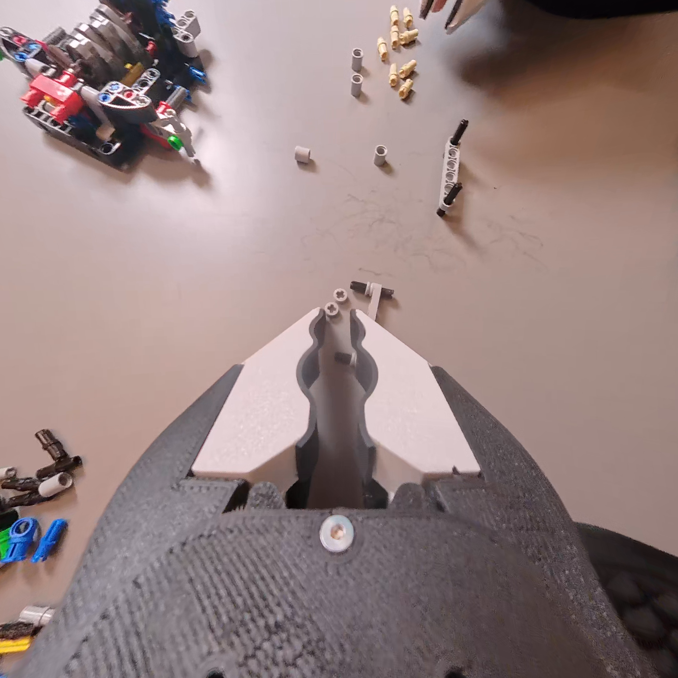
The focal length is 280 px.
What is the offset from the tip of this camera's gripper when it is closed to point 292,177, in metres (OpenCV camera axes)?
(-0.028, -0.082, 0.018)

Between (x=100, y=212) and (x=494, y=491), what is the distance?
0.218 metres

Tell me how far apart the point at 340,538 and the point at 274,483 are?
0.021 m

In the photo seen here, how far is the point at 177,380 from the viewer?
0.145 metres

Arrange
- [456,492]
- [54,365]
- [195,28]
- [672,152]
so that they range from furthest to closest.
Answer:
[672,152] > [195,28] > [54,365] > [456,492]

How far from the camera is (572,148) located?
18.7 centimetres

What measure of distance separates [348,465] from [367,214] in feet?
0.463

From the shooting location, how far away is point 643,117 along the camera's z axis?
0.195 m

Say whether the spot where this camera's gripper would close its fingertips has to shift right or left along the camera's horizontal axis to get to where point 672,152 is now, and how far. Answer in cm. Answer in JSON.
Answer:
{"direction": "right", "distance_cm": 22.4}

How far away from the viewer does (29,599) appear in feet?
0.406

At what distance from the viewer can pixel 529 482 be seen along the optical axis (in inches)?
2.45

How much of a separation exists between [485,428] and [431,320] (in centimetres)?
9.3

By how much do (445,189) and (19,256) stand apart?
0.238 meters

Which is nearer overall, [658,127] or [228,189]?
[228,189]

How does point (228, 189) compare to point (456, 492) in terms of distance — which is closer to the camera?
point (456, 492)

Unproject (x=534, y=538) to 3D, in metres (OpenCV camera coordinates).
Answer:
(0.037, 0.037, 0.053)

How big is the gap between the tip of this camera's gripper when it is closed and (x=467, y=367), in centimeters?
7.7

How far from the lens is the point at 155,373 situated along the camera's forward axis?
0.145m

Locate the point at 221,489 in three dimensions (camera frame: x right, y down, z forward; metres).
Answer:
(-0.025, 0.032, 0.060)

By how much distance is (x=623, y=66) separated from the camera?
0.203 metres

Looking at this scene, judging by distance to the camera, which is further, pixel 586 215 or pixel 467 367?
pixel 586 215

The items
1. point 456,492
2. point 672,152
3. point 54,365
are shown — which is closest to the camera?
point 456,492

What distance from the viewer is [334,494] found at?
0.459 feet

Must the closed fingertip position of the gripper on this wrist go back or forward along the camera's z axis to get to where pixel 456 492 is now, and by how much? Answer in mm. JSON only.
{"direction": "back", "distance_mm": 92}

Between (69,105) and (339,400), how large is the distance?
0.201m

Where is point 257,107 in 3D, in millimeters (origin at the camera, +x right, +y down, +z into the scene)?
(-51, -145, 178)

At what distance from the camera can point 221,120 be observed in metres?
0.175
